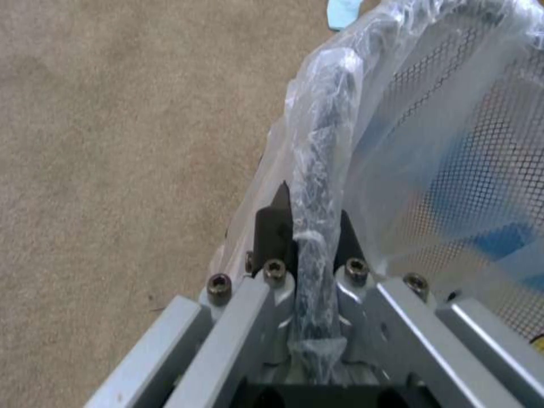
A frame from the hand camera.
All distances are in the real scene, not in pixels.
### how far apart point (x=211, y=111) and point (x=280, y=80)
6.4 in

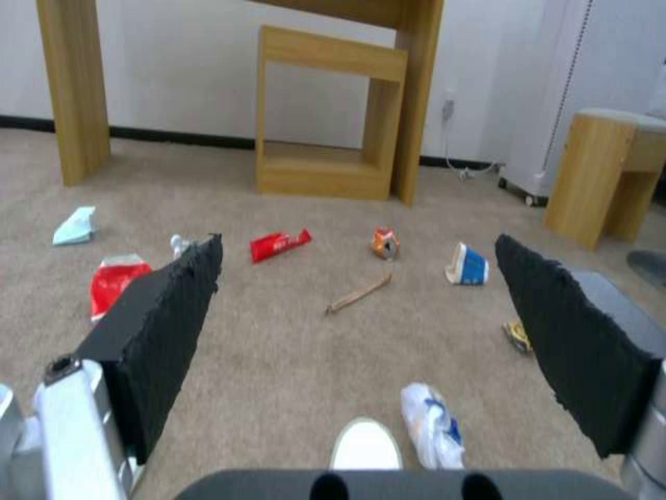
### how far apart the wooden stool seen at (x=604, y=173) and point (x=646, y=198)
12.6 in

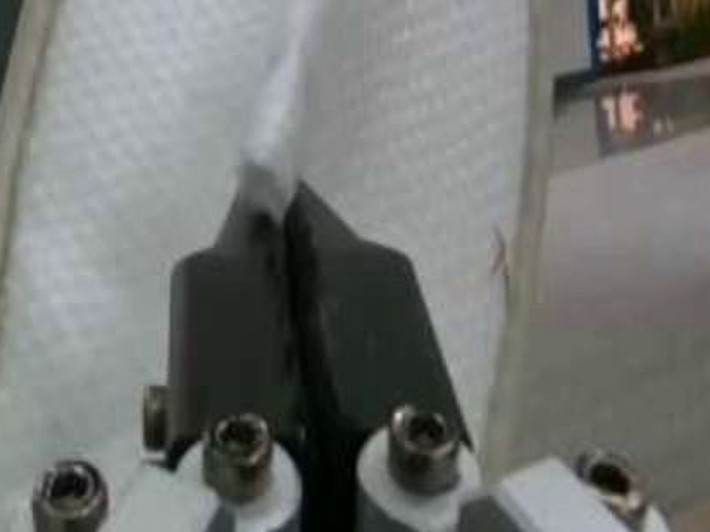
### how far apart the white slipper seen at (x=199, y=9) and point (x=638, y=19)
271.8 in

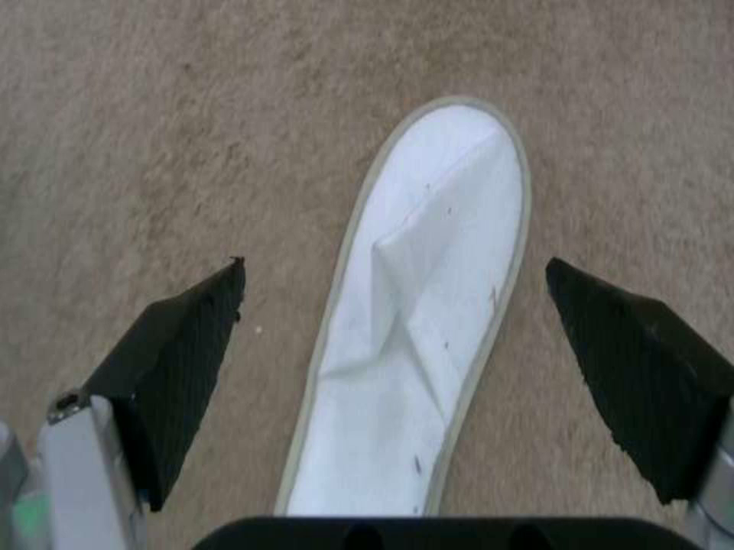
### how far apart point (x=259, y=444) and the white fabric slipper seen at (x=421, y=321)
4.4 in

